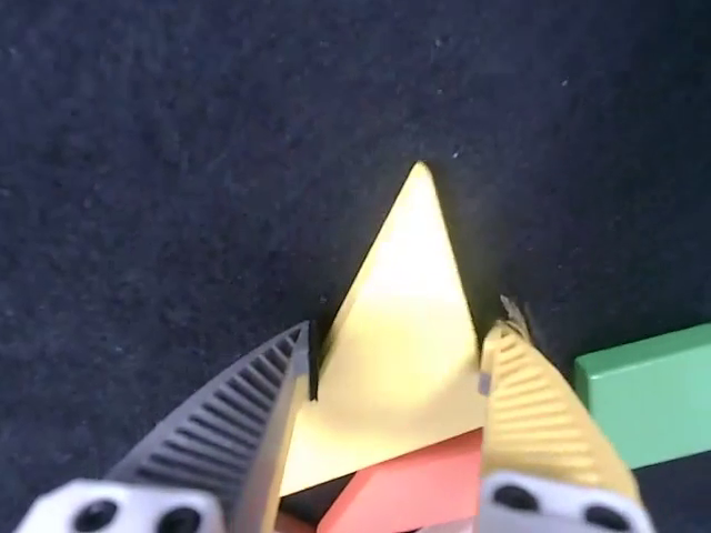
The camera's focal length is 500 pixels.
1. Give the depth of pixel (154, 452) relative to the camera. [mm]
Estimated at 86 mm.
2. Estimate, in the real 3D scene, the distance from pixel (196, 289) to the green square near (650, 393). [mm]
The distance is about 110 mm.
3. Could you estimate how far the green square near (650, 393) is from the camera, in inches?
It's roughly 4.8 in from the lens.
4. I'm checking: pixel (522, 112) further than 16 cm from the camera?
No
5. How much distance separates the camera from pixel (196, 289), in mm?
About 114 mm.
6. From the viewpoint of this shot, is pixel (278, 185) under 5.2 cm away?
No
